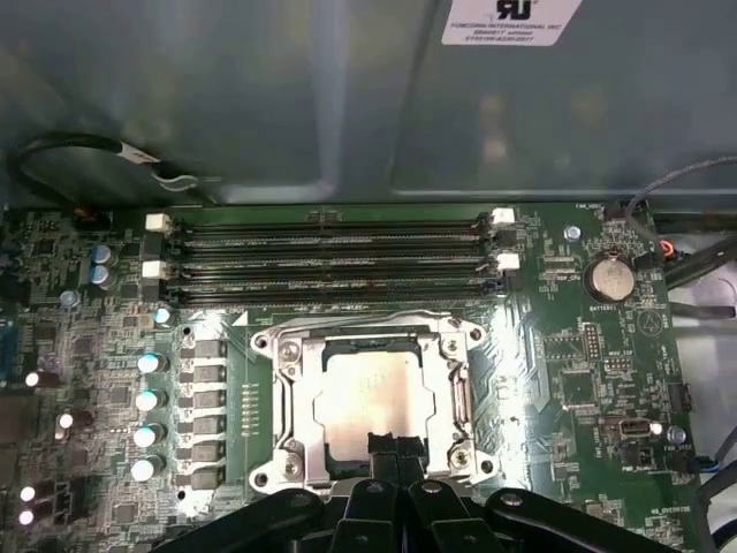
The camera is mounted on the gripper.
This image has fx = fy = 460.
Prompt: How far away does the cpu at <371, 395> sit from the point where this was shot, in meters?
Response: 0.190 m

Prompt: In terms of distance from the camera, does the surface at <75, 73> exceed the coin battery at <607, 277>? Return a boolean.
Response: false

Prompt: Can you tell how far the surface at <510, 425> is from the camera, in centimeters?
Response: 19.9 cm

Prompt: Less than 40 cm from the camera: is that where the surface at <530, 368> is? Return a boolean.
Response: true

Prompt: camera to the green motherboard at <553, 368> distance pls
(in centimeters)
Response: 20.6 cm

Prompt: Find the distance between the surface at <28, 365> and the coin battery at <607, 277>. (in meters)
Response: 0.258 m

